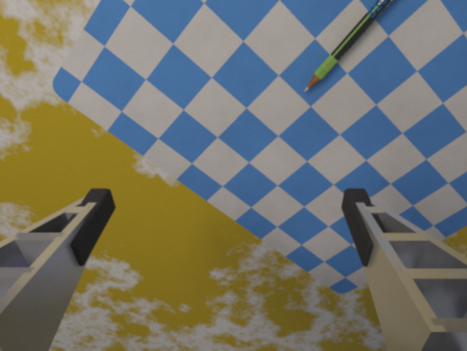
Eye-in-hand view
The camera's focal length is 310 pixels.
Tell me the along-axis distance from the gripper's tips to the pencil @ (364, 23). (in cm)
roughly 10.2 cm

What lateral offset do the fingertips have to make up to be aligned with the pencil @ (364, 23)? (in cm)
7.9 cm to the right

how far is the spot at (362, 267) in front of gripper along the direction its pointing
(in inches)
roughly 4.1 in

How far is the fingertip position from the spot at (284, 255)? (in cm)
roughly 19.6 cm

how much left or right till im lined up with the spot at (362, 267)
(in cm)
12.2 cm to the right

